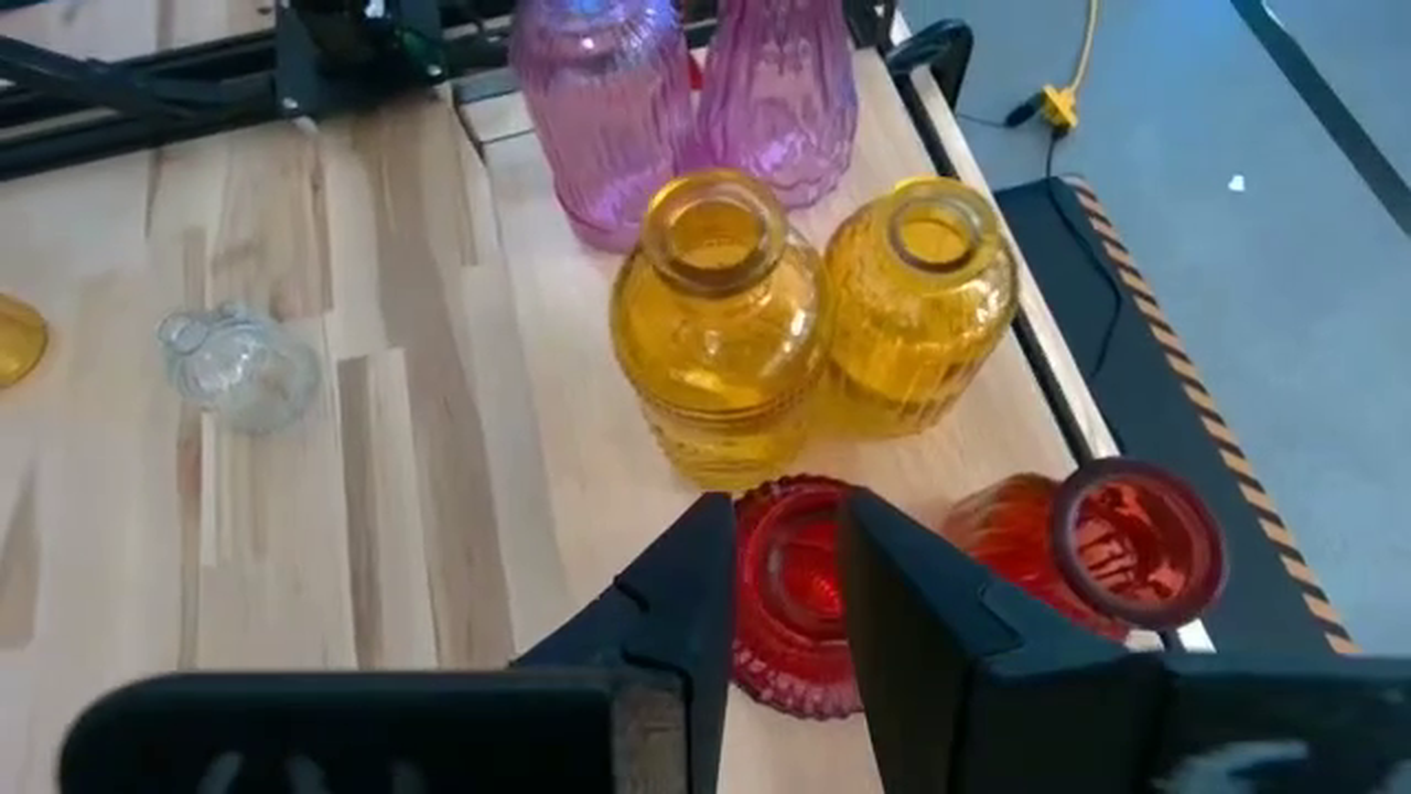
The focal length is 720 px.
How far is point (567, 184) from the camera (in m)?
0.279
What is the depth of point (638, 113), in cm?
24.8
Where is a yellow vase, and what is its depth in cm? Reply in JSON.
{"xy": [23, 323], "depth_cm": 46.0}
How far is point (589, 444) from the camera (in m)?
0.281
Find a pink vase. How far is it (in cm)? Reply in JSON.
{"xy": [777, 117], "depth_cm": 27.1}
